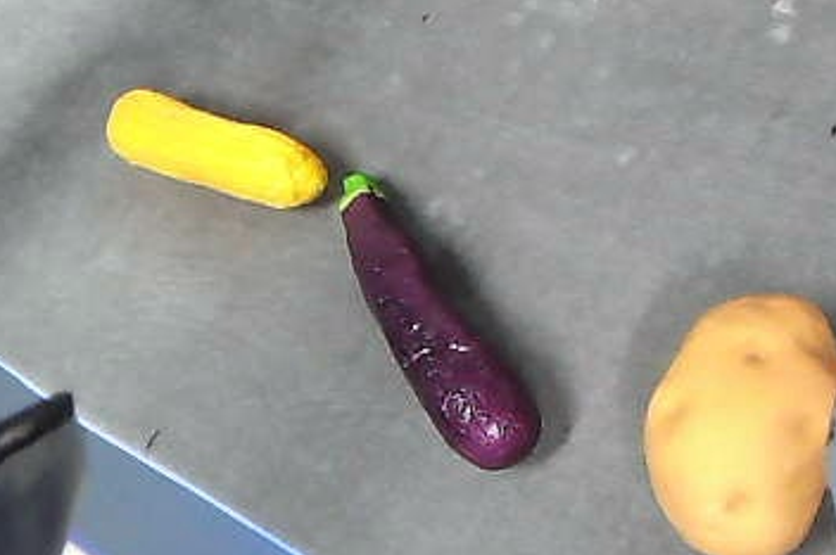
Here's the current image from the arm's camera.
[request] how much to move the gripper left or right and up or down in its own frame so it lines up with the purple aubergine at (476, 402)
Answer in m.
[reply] 0.01 m right, then 0.14 m down
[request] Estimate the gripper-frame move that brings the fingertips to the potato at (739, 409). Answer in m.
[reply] 0.09 m right, then 0.11 m down, then 0.19 m forward
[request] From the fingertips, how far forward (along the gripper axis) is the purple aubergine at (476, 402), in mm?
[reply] 238 mm
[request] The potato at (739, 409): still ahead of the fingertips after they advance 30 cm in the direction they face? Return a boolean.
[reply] False
